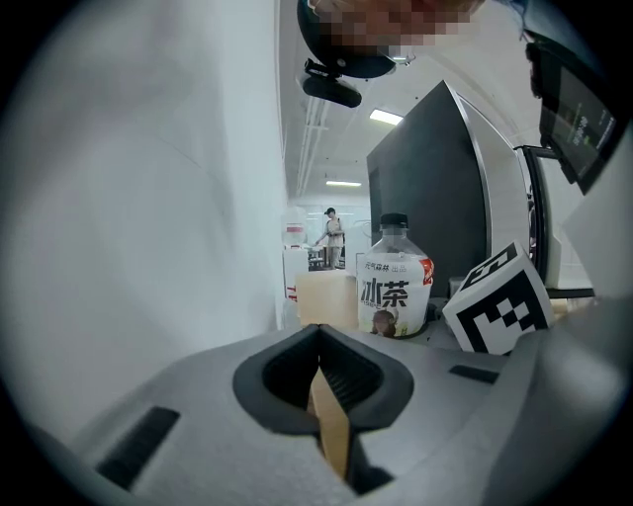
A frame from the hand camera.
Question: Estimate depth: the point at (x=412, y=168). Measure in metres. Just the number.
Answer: 0.267

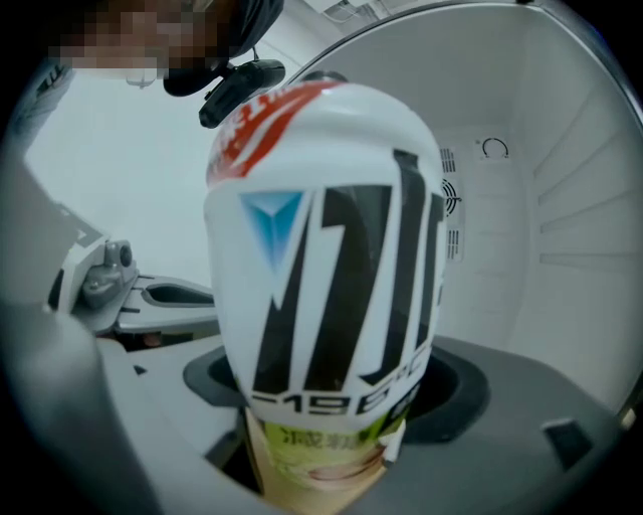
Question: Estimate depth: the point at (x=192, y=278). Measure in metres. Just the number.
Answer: 0.719

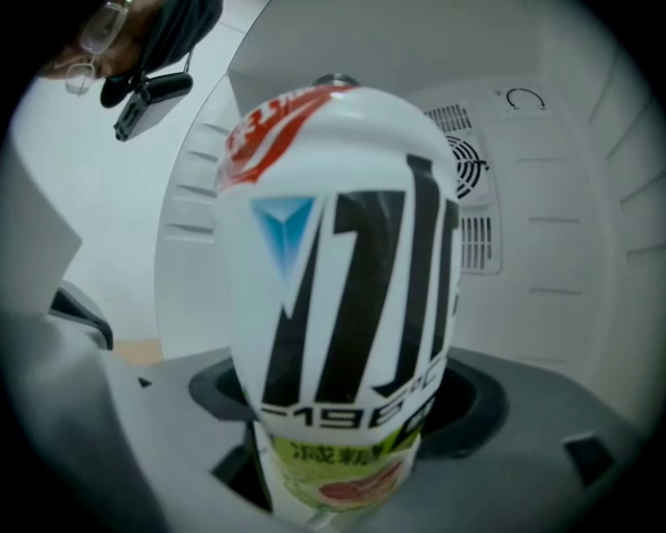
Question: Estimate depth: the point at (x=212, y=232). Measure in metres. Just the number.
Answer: 0.409

